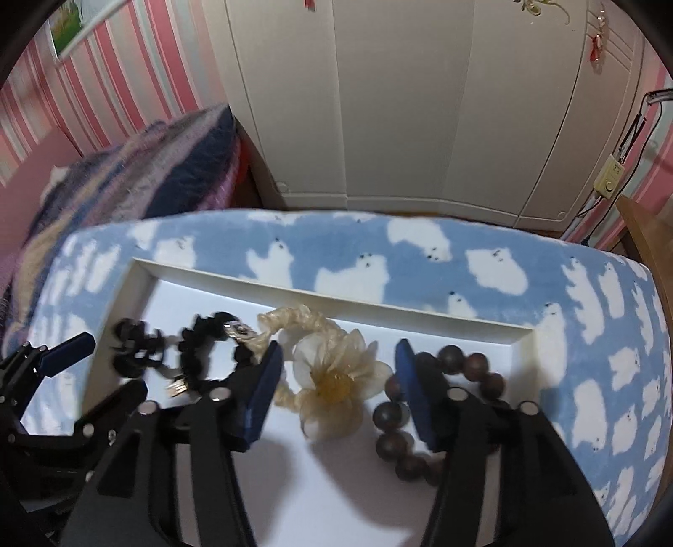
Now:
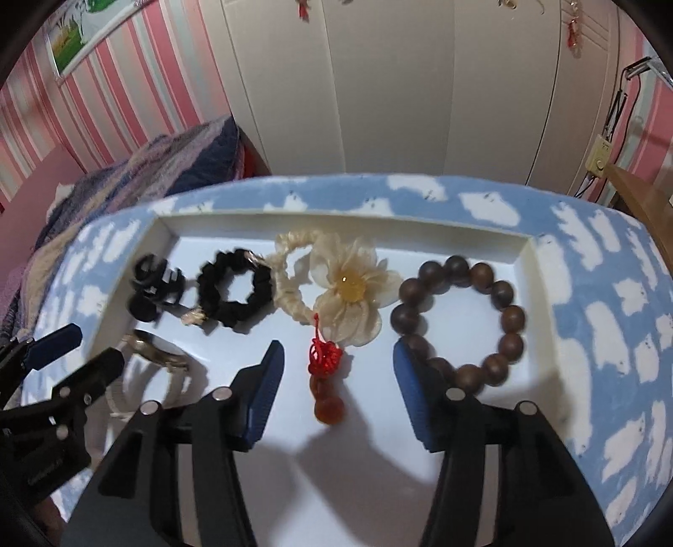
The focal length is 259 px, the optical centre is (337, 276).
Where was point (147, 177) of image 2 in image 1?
[140, 167]
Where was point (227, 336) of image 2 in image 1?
hidden
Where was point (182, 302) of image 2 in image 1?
[165, 361]
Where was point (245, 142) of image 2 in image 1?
[242, 134]
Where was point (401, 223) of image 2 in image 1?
[395, 310]
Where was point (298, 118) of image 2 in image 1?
[298, 113]
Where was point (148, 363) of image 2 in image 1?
hidden
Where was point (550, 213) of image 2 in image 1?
[560, 275]
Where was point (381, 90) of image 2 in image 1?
[388, 90]
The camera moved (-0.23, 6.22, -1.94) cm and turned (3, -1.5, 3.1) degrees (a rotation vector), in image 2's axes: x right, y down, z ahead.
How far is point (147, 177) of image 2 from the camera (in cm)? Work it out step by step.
Match in image 1: (140, 167)
Lens distortion: too large to triangulate
Depth by eye ≈ 81.0 cm
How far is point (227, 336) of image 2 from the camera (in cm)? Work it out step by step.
Match in image 1: hidden, so can't triangulate
Depth by eye ≈ 16.8 cm
